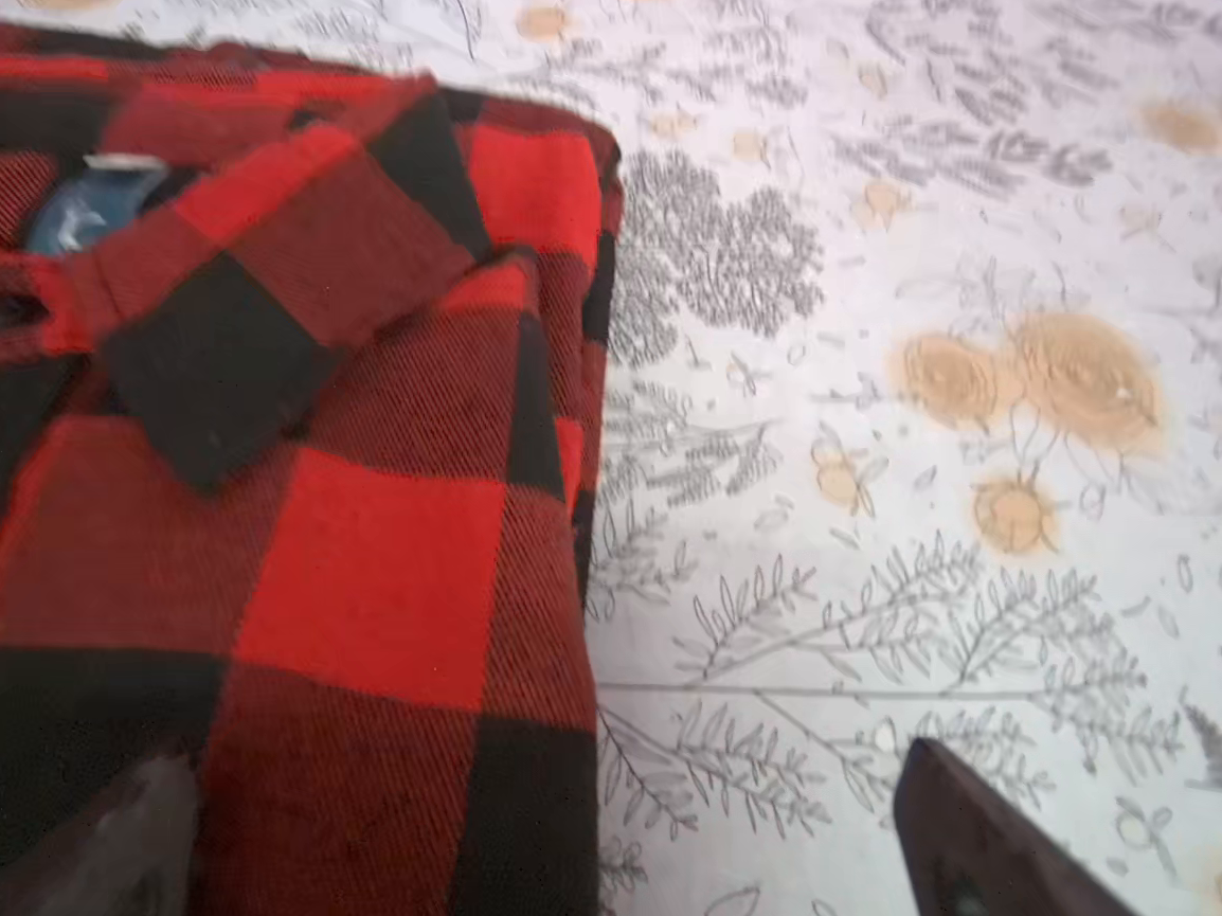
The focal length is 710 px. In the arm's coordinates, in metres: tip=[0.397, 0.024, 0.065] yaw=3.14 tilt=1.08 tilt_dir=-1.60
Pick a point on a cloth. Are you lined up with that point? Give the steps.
Cloth: at (0, 516)
Going straight down, the gripper lands at: (547, 786)
Error right in the picture ≈ -0.089 m
Error up in the picture ≈ 0.036 m
Picture right, in the arm's axes = (cos(yaw), sin(yaw)) = (cos(3.14), sin(3.14)) = (-1.000, 0.002)
Picture up, in the arm's axes = (-sin(yaw), cos(yaw)) = (-0.002, -1.000)
Move = error right · picture right + error up · picture up = -0.089 · (-1.000, 0.002) + 0.036 · (-0.002, -1.000) = (0.089, -0.036) m
New position = tip + move = (0.397, 0.024) + (0.089, -0.036) = (0.486, -0.012) m
Distance to move = √(0.089² + (-0.036)²) = 0.096 m
Lined up (within 0.02 m)? 0.096 ≥ 0.02, so no
